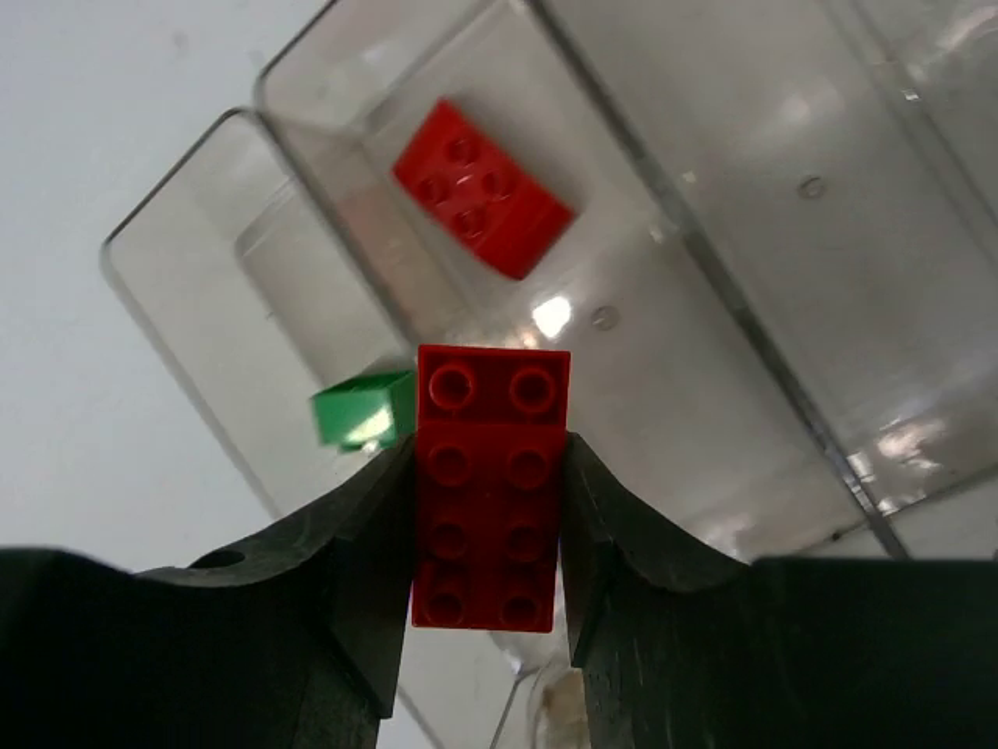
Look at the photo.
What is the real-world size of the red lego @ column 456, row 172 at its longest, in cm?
Roughly 5.8 centimetres.
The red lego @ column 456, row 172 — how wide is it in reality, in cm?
Roughly 3.0 centimetres.
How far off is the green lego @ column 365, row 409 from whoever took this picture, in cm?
Roughly 21.4 centimetres.
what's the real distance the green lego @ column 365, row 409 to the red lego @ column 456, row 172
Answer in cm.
Roughly 8.6 centimetres.
